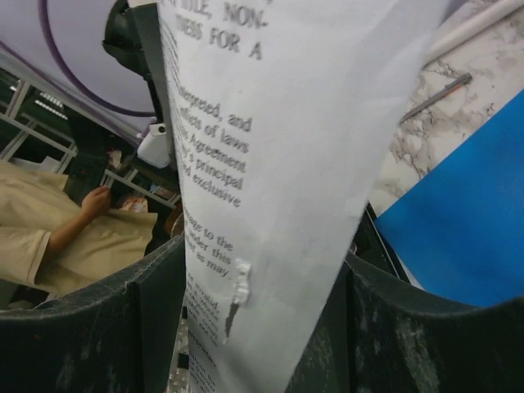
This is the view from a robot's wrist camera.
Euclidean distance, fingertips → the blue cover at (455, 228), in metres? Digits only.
0.356

